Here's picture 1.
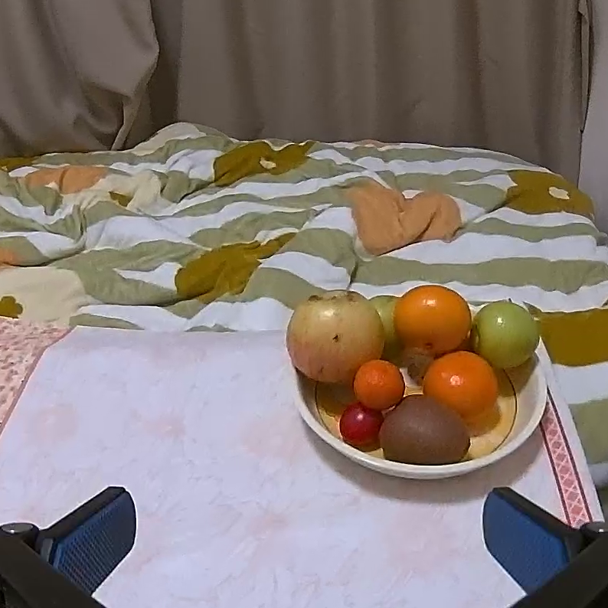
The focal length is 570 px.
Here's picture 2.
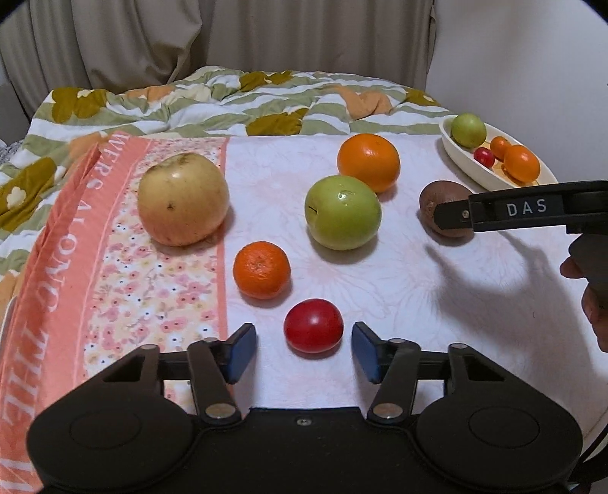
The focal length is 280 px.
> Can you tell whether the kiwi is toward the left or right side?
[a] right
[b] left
a
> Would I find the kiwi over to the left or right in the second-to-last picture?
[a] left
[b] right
b
